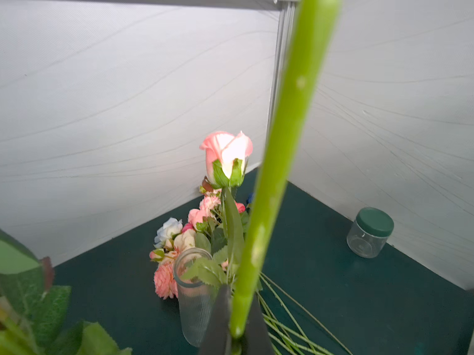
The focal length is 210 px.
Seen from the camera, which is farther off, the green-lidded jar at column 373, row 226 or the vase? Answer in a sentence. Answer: Of the green-lidded jar at column 373, row 226 and the vase, the more distant from the viewpoint is the green-lidded jar.
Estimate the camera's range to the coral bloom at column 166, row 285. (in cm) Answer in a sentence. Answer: Seen from the camera, the coral bloom at column 166, row 285 lies at a depth of 45.7cm.
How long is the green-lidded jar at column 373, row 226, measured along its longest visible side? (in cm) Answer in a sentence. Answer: Tip to tip, the green-lidded jar at column 373, row 226 measures about 12.9cm.
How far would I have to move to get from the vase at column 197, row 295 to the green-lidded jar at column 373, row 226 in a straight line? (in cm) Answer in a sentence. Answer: The distance of the vase at column 197, row 295 from the green-lidded jar at column 373, row 226 is about 45.8cm.
